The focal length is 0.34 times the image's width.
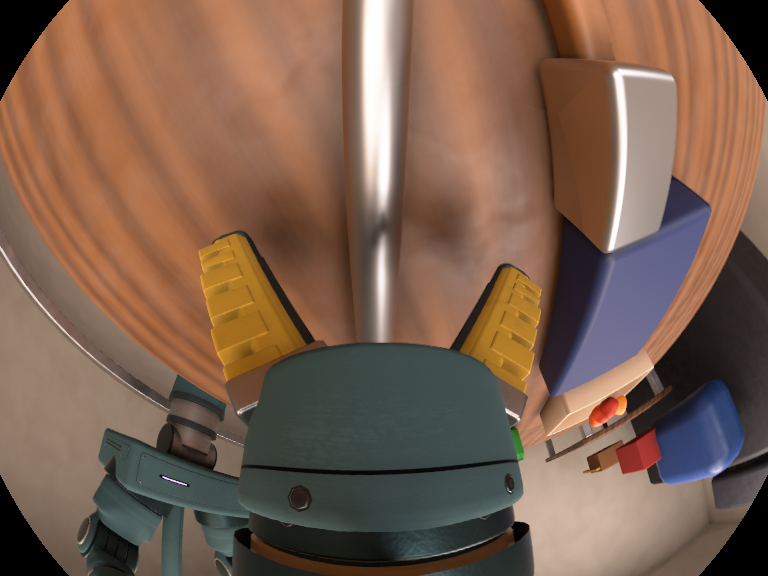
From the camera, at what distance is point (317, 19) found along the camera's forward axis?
0.061 meters

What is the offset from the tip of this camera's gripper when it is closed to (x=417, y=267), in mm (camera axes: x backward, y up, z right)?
(-37, 5, 24)

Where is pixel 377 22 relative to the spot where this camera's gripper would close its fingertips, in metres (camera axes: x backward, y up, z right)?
(0.068, 0.077, 0.002)

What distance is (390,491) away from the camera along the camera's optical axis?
27 mm

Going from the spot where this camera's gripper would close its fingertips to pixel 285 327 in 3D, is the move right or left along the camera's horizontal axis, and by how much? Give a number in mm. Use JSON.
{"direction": "left", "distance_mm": 23}

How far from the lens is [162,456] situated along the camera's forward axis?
0.263 m

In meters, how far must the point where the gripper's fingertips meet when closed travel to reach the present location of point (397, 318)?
0.076

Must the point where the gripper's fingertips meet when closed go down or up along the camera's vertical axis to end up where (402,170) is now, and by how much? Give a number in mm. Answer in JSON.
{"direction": "up", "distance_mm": 38}

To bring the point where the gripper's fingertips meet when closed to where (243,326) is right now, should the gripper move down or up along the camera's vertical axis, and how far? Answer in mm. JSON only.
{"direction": "down", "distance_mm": 18}

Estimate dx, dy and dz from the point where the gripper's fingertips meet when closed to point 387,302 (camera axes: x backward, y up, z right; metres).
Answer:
(-0.021, -0.016, 0.006)

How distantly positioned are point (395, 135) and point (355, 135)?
0.047 ft

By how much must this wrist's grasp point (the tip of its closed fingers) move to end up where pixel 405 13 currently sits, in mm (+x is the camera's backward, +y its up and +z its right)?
(68, 83, 11)

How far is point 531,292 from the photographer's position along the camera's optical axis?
0.102 m

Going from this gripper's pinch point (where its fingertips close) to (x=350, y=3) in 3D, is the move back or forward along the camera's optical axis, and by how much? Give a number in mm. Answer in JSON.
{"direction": "back", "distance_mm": 72}

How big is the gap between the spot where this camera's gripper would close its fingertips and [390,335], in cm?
6.1

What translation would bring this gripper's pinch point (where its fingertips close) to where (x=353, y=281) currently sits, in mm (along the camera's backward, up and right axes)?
(-16, -4, -12)

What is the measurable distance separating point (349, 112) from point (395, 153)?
0.023 metres

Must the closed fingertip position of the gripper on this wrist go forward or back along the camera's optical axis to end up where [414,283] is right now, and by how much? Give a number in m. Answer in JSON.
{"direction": "forward", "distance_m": 0.046}

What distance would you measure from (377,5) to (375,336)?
0.534 ft

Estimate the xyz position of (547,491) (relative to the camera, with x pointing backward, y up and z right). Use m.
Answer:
(-1.806, -2.264, 1.819)
